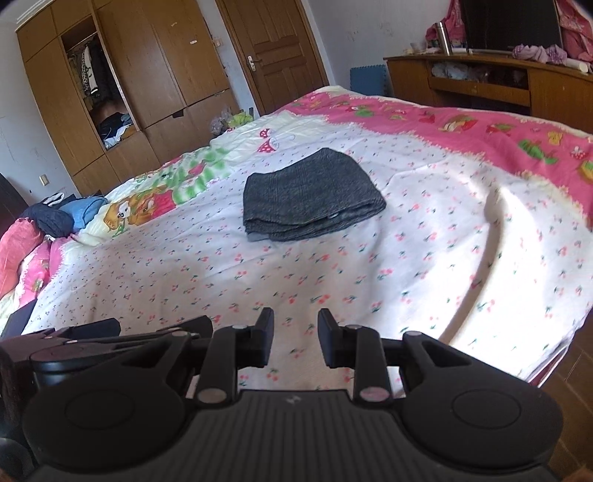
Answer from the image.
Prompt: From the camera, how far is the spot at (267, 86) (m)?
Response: 2.6

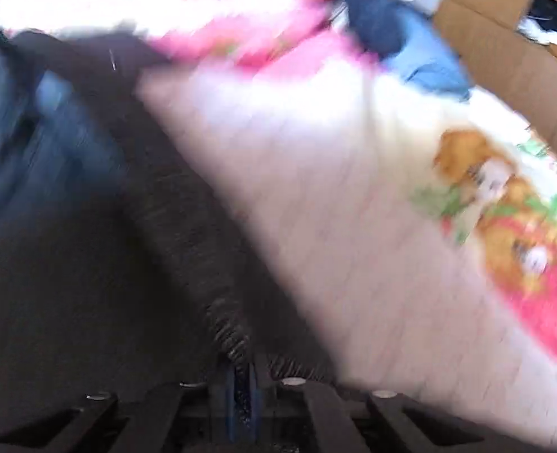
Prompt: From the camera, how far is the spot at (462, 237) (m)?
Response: 0.4

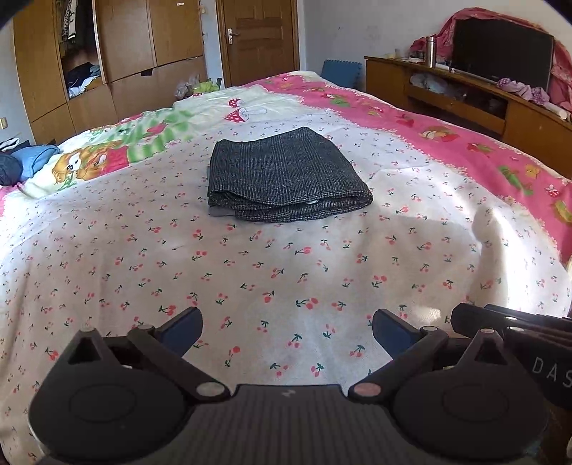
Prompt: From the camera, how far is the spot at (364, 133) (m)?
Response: 0.5

